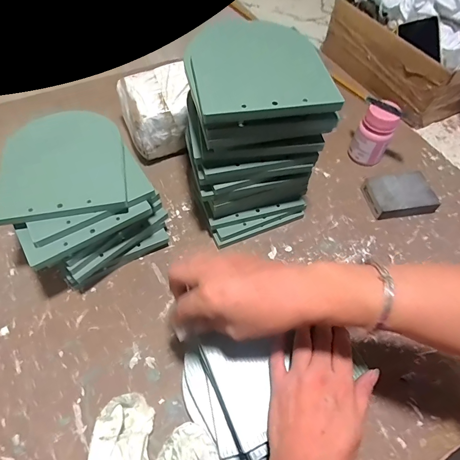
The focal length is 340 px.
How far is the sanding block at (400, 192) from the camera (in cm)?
54.8
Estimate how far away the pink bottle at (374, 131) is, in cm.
56.9
